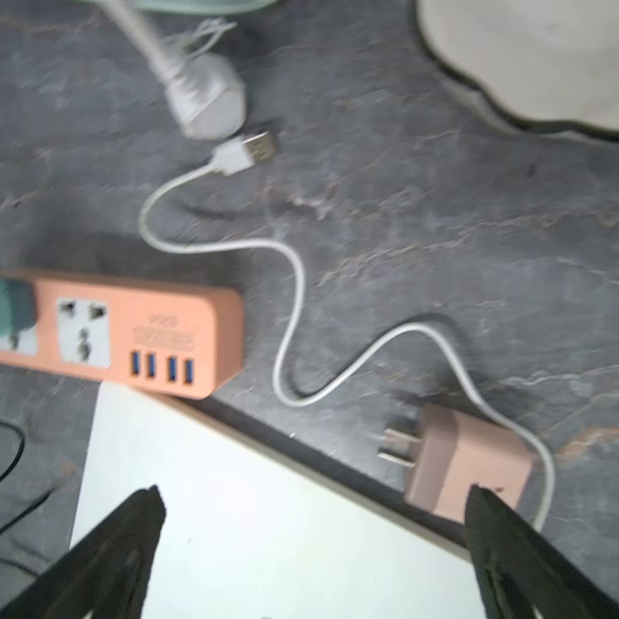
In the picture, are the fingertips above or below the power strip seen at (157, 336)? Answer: Below
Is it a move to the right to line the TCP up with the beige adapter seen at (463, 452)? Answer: Yes
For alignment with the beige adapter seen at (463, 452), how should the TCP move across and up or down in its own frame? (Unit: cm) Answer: 6.4 centimetres right / 3.2 centimetres down
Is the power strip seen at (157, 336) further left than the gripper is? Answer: Yes
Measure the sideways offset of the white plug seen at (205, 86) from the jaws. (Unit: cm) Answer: 4.6 centimetres left
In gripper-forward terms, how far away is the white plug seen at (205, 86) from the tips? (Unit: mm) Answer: 102 millimetres
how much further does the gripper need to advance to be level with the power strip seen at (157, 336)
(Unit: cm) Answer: 8.8 centimetres
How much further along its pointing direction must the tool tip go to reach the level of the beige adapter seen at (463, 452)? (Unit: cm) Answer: 4.7 centimetres
